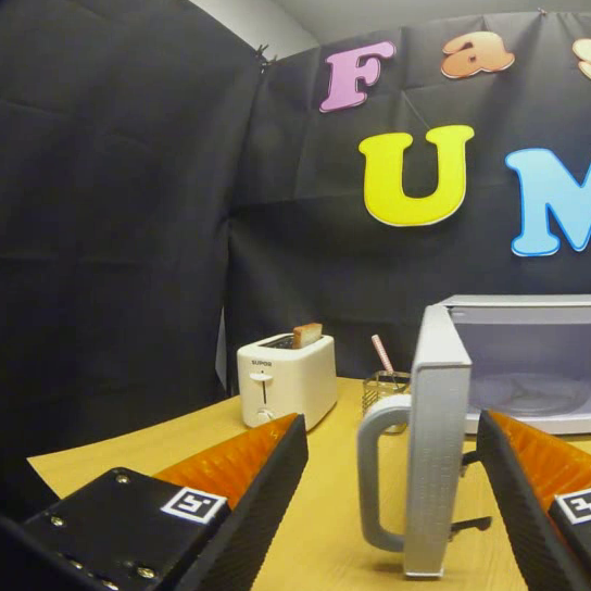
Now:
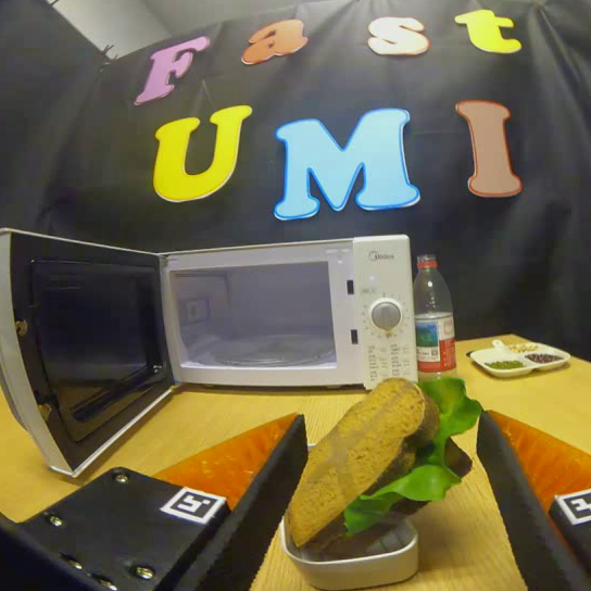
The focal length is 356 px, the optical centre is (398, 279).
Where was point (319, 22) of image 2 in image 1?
[516, 37]
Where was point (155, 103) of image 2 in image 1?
[347, 112]
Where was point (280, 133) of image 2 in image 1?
[510, 161]
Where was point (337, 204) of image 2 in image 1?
[578, 245]
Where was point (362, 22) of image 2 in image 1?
[561, 41]
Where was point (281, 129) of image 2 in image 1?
[511, 157]
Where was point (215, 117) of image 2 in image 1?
[432, 136]
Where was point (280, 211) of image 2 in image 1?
[518, 246]
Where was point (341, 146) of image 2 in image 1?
[579, 182]
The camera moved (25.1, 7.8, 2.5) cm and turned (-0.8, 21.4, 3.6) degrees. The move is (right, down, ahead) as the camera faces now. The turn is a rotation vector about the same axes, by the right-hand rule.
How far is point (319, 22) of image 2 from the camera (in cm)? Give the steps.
Same point in image 1: (516, 37)
Lens distortion: too large to triangulate
Depth: about 84.8 cm
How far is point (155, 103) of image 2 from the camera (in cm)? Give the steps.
Same point in image 1: (347, 112)
Lens distortion: too large to triangulate
Depth: about 80.3 cm
